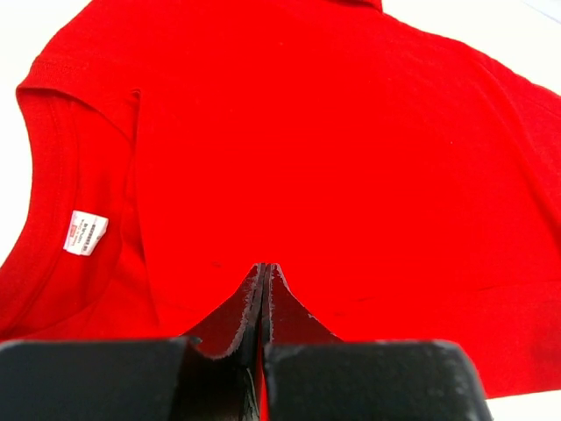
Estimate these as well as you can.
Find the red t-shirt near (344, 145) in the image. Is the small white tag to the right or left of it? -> left
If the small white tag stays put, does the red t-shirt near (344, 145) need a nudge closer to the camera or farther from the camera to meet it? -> closer
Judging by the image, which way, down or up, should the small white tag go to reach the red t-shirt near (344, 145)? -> up
